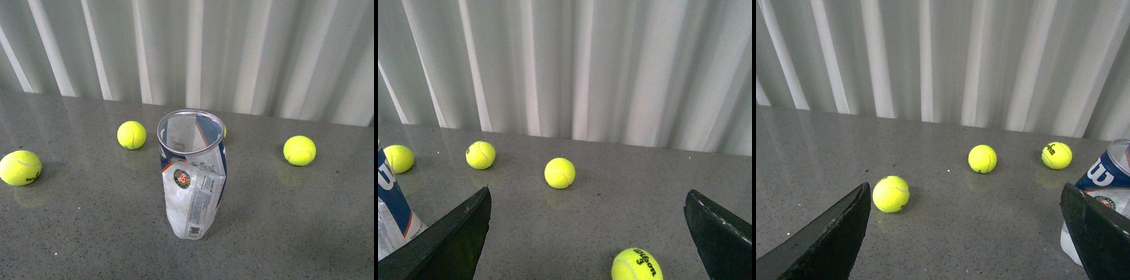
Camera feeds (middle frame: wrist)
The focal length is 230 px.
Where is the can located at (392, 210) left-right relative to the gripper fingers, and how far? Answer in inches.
left: 8.2
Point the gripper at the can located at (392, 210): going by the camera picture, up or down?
down
